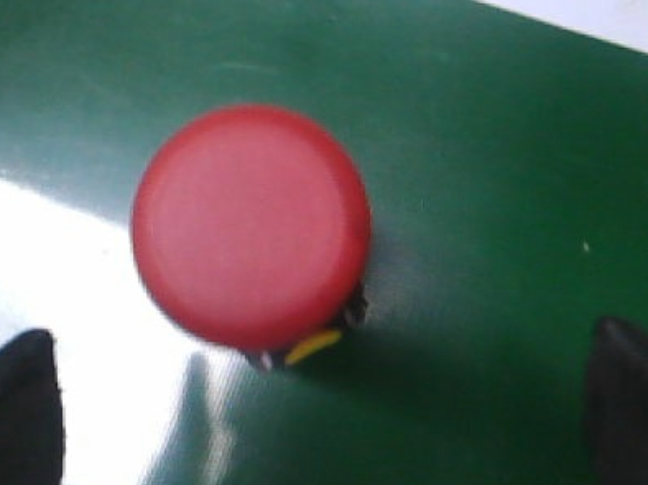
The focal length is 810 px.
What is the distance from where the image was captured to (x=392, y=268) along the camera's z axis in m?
0.200

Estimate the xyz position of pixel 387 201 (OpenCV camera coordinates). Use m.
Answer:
(0.016, -0.010, 0.202)

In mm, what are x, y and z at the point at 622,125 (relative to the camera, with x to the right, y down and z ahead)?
(75, -30, 204)

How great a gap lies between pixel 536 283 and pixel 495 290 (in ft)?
0.033

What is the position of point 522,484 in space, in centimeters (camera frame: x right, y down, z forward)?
(4.5, 5.5, 19.3)

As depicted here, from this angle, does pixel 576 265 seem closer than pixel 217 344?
No

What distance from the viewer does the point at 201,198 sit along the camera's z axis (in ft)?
0.398

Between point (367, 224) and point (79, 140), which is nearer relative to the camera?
point (367, 224)

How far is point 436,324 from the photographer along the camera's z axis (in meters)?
0.198

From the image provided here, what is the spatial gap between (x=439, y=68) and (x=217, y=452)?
109 mm

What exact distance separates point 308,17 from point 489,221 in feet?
0.231

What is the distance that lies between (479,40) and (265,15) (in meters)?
0.056

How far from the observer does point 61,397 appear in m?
0.112

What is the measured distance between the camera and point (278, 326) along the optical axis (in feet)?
0.389

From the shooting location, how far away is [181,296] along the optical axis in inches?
4.68

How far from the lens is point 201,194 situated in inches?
4.78

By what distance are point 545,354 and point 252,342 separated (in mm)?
101

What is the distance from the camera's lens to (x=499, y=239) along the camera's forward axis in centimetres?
20.1

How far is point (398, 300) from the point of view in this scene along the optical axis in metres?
0.199

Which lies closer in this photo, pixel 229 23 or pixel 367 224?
pixel 367 224

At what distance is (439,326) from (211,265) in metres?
0.092
